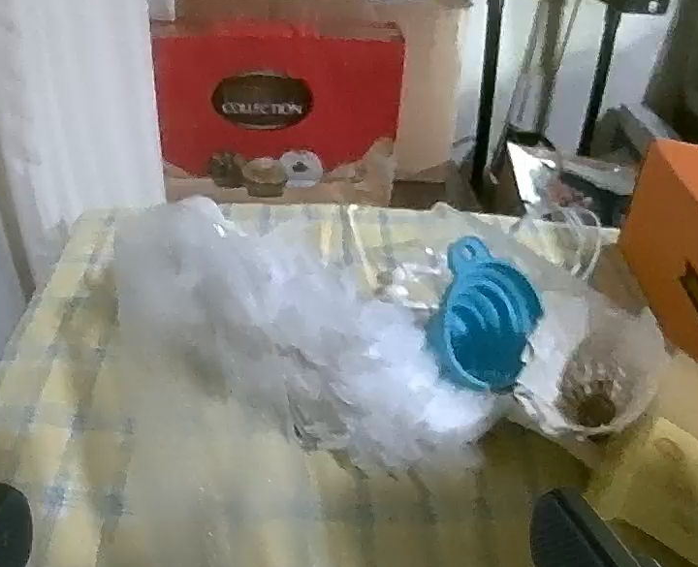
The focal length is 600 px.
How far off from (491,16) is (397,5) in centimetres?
24.5

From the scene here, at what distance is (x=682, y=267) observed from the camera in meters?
0.34

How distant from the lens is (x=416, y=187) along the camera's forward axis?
82.5cm

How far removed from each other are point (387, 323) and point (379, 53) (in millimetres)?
455

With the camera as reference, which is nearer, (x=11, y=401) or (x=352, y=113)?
(x=11, y=401)

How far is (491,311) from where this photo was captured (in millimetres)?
280

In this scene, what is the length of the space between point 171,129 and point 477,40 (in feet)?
2.15

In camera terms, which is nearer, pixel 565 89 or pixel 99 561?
pixel 99 561

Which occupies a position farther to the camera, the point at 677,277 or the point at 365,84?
the point at 365,84

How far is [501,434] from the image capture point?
0.29 m

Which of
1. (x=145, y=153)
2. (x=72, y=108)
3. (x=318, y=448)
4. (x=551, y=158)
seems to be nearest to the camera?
(x=318, y=448)

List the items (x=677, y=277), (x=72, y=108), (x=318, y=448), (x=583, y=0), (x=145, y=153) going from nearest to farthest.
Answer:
(x=318, y=448) < (x=677, y=277) < (x=72, y=108) < (x=145, y=153) < (x=583, y=0)

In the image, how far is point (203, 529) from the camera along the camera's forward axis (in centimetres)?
23.5

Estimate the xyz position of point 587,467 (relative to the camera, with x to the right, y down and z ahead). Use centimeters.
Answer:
(12.3, 9.0, 27.6)

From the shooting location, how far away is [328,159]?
0.71 metres

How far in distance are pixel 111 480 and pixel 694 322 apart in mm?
339

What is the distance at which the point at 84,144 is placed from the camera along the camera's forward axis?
1.609ft

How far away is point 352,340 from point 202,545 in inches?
4.24

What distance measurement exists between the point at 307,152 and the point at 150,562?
553 mm

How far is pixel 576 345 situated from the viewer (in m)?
0.27

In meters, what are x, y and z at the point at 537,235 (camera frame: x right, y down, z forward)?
(0.142, -0.037, 0.434)

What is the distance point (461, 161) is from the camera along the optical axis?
45.90 inches

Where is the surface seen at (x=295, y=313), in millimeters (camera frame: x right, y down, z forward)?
(-22, 12, 246)
